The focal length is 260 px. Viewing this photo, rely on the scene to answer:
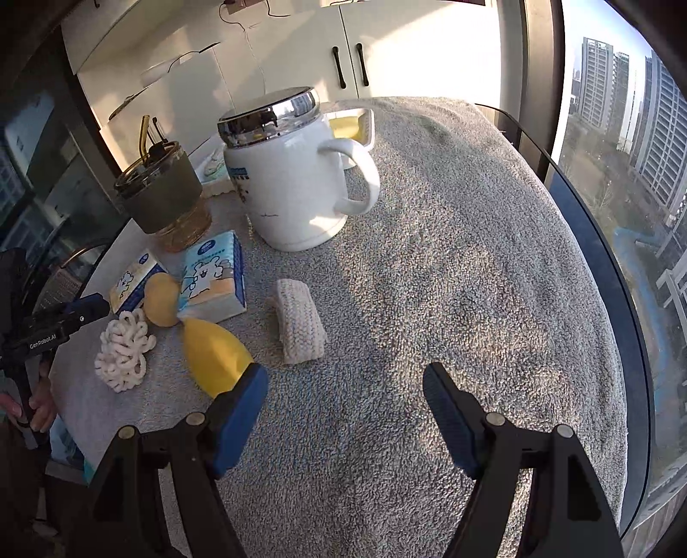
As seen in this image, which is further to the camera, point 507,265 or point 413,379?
point 507,265

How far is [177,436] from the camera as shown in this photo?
0.198ft

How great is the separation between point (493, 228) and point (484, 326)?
100mm

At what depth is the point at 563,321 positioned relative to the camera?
0.135m

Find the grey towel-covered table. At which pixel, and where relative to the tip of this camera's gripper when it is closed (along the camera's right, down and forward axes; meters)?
[472, 257], offset (0.095, -0.067, 0.050)

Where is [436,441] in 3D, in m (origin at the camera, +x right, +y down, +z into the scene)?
(0.049, 0.076, 0.118)

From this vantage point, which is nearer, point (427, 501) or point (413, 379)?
point (427, 501)

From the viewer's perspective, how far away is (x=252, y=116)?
0.127 metres

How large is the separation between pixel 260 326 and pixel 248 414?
0.324 ft

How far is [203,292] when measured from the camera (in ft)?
0.563

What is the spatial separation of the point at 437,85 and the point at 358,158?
2.030 ft

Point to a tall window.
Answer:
(623, 171)

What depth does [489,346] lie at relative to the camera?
0.142 metres

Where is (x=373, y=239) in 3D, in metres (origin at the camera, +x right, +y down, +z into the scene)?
(0.023, -0.047, 0.206)

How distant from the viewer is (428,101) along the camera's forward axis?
43.2cm

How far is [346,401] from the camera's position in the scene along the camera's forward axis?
14.0 centimetres

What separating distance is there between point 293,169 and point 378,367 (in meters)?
0.137

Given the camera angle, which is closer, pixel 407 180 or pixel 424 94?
pixel 407 180

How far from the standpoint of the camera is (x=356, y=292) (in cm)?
18.1
